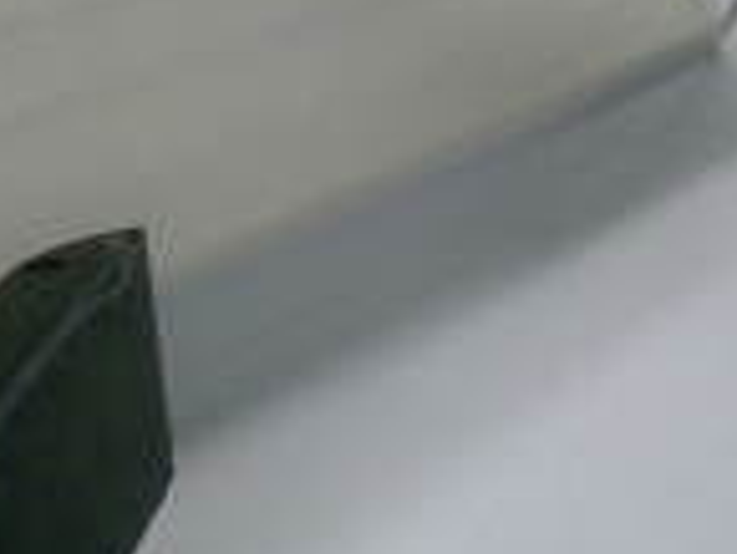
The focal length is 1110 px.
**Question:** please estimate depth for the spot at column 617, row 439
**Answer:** I'd say 30.8 cm.

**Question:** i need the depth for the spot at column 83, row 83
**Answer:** It's 33.4 cm away.

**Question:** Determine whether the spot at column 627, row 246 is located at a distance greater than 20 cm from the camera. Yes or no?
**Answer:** yes

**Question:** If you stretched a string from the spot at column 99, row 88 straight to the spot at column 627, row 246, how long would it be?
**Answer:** About 17.2 cm apart.

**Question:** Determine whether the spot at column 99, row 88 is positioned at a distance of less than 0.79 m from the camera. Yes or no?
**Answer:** yes

